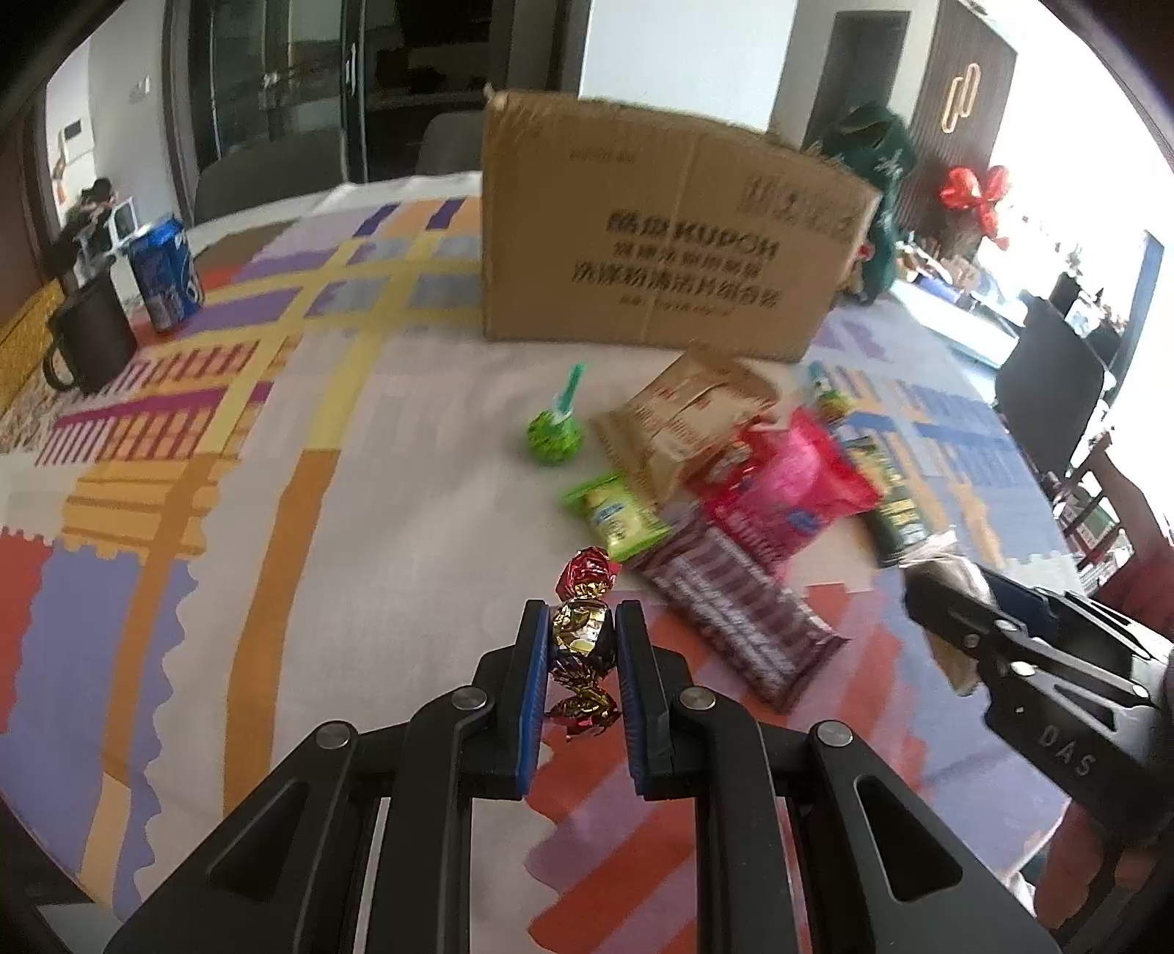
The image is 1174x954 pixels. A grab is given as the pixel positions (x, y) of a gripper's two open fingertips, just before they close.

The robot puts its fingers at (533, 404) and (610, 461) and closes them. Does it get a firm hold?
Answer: Yes

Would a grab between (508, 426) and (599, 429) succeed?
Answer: Yes

